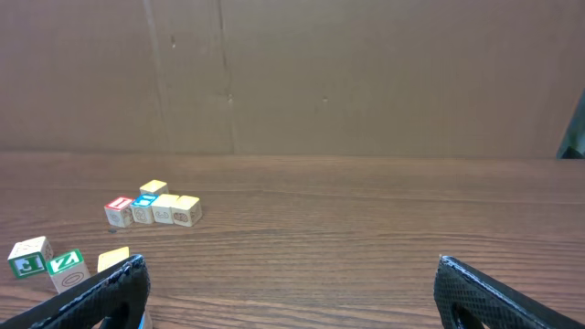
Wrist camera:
Where would you grab the yellow block at x=104, y=260, its left or right side, to pull it in toward the middle of the image?
Options: right | left
Answer: right
Were the two exactly the same model, which would appear bigger in this gripper's view, the whitish block at x=68, y=269 or the pale yellow cube at x=155, y=187?
Options: the pale yellow cube | the whitish block
Answer: the whitish block
If someone who confuses left with right were asked to point at the object on the left here, which would they point at, the pale yellow cube at x=155, y=187 or the teal-sided cube at x=31, y=255?
Options: the teal-sided cube | the pale yellow cube
Answer: the pale yellow cube
Rotating the picture 90 degrees counterclockwise, which would sit farther right, the pale yellow cube at x=155, y=187 or the teal-sided cube at x=31, y=255?
Options: the pale yellow cube | the teal-sided cube
Answer: the teal-sided cube
To avoid crossing, the arm entering from the image's right edge should take which object, the teal-sided cube at x=31, y=255 or the pale yellow cube at x=155, y=187?
Options: the teal-sided cube | the pale yellow cube
Answer: the pale yellow cube
